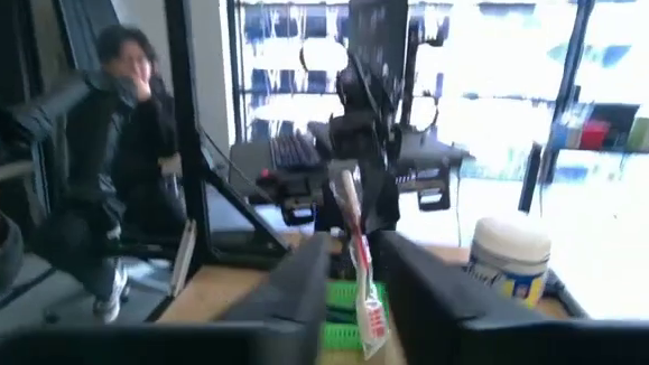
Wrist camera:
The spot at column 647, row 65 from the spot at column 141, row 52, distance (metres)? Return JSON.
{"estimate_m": 3.840}
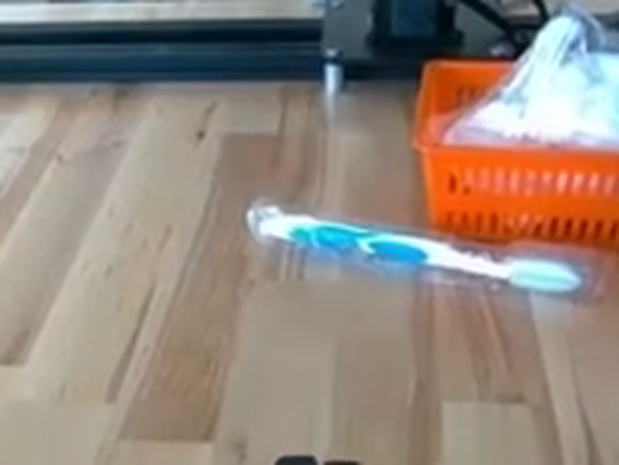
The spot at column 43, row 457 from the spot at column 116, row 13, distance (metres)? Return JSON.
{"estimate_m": 0.517}
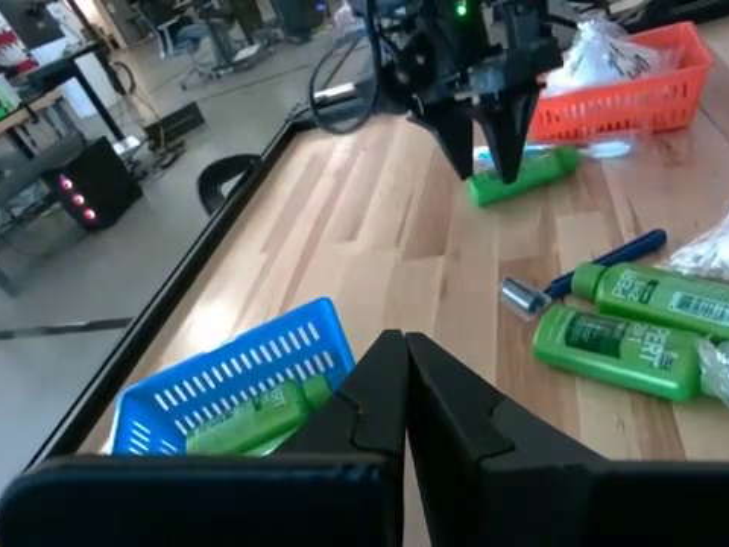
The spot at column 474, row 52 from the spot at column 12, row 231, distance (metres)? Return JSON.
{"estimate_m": 4.196}
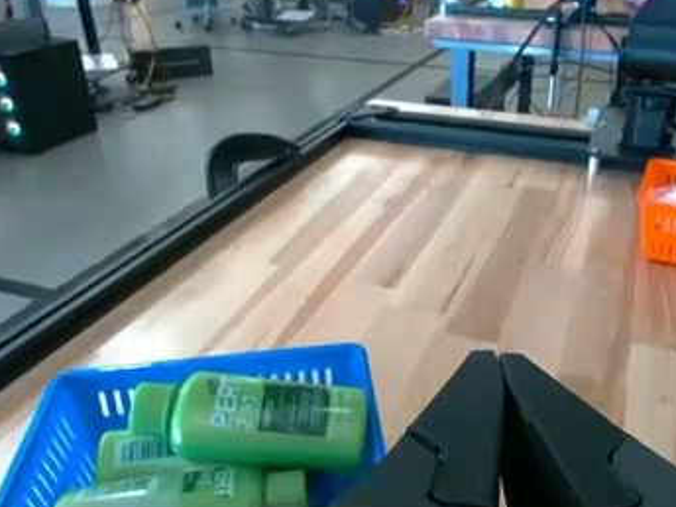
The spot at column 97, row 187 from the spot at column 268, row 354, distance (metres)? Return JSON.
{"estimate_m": 3.032}
